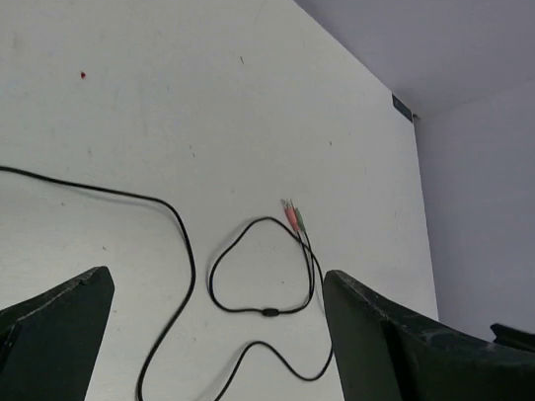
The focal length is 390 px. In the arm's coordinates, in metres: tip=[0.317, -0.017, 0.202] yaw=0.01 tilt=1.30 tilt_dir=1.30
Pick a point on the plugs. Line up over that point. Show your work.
Plugs: at (293, 213)
Spot straight below the gripper: (42, 311)
Gap right in the image ≈ 0.292 m
Gap up in the image ≈ 0.145 m
Image right, in the arm's axes = (cos(yaw), sin(yaw)) = (cos(0.01), sin(0.01)) = (1.000, 0.010)
Image up, in the arm's axes = (-sin(yaw), cos(yaw)) = (-0.010, 1.000)
Move = gap right × image right + gap up × image up = 0.292 × (1.000, 0.010) + 0.145 × (-0.010, 1.000) = (0.291, 0.148) m
New position = tip + move = (0.317, -0.017) + (0.291, 0.148) = (0.608, 0.131) m
Distance to move = √(0.291² + 0.148²) = 0.326 m
Already lined up (within 0.02 m)? 0.326 ≥ 0.02, so no
